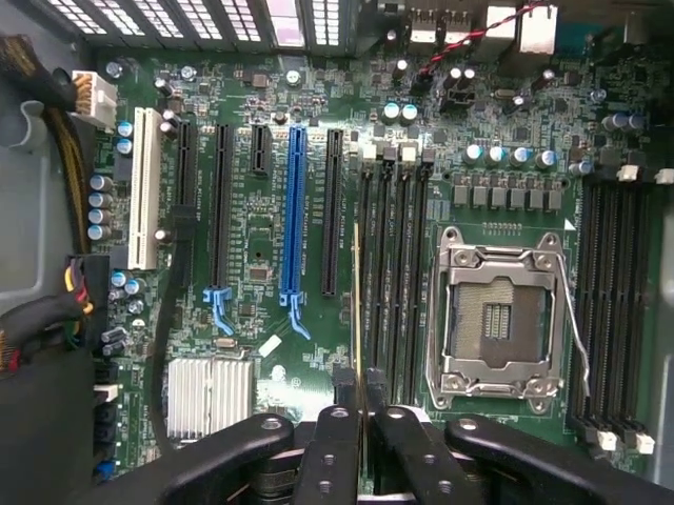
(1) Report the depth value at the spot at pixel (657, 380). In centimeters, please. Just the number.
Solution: 23
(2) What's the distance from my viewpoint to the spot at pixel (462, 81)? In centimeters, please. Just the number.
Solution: 22
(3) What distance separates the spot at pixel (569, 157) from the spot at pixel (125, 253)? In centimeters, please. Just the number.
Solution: 26
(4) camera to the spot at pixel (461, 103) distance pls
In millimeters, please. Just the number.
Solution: 221
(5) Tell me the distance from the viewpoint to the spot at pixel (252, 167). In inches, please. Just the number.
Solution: 9
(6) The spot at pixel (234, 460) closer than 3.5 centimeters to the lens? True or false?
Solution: False.
